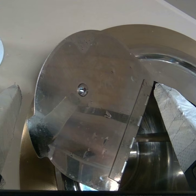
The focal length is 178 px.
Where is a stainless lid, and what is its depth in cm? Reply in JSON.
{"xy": [89, 122], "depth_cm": 15.5}
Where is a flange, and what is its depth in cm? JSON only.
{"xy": [170, 41], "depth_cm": 23.0}
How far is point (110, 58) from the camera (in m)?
0.168
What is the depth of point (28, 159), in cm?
15.8
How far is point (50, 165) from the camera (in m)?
0.160
